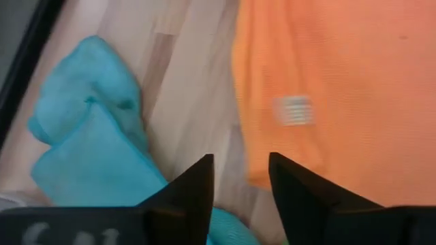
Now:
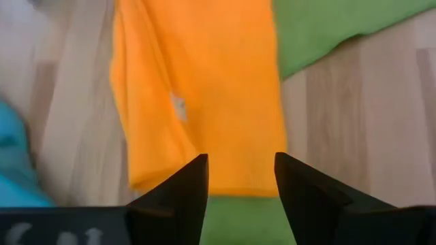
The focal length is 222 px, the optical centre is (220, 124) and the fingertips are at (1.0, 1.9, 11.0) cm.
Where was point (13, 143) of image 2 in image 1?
[131, 107]
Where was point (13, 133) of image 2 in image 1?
[131, 96]
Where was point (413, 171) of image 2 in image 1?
out of view
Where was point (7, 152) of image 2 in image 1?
[127, 115]
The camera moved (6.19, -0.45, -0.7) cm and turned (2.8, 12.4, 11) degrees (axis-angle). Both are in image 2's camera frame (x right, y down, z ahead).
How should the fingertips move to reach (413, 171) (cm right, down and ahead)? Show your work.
Match in image 1: out of view, so can't triangulate
Depth: about 16.7 cm
Right of the camera: about 14.8 cm
Down from the camera: about 3.6 cm
Offset = (right, down, depth) - fingertips = (14.8, 3.6, 16.7) - (1.0, 1.9, 11.0) = (13.8, 1.7, 5.7) cm
Between the fingers? no
